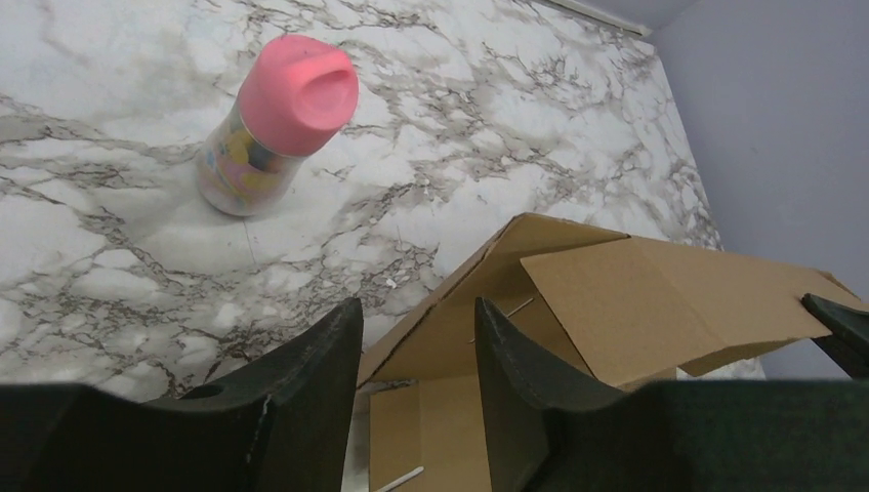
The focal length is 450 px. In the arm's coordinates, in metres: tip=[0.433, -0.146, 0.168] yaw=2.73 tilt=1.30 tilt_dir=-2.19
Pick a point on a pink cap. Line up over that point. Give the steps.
Pink cap: at (299, 87)
Where the gripper would land: (275, 355)
Error right in the image: about -0.043 m, after correcting for the viewing angle (in raw pixels, the point is right of the landing spot)
Error up in the image: about 0.081 m
Image right, in the arm's axes = (cos(yaw), sin(yaw)) = (cos(2.73), sin(2.73)) = (-0.916, 0.400)
Image up, in the arm's axes = (-sin(yaw), cos(yaw)) = (-0.400, -0.916)
Move = error right * image right + error up * image up = -0.043 * (-0.916, 0.400) + 0.081 * (-0.400, -0.916) = (0.007, -0.091) m
New position = tip + move = (0.433, -0.146) + (0.007, -0.091) = (0.440, -0.237) m
Distance to move = sqrt(0.007^2 + (-0.091)^2) = 0.091 m
Lined up already (within 0.02 m)? 0.091 >= 0.02, so no
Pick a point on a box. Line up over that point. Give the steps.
Box: at (640, 306)
Where the gripper would land: (275, 355)
Error right in the image: about 0.075 m
Error up in the image: about 0.003 m
Image right, in the arm's axes = (cos(yaw), sin(yaw)) = (cos(2.73), sin(2.73)) = (-0.916, 0.400)
Image up, in the arm's axes = (-sin(yaw), cos(yaw)) = (-0.400, -0.916)
Move = error right * image right + error up * image up = 0.075 * (-0.916, 0.400) + 0.003 * (-0.400, -0.916) = (-0.070, 0.027) m
New position = tip + move = (0.433, -0.146) + (-0.070, 0.027) = (0.363, -0.119) m
Distance to move = sqrt((-0.070)^2 + 0.027^2) = 0.075 m
Lined up already (within 0.02 m)? 0.075 >= 0.02, so no
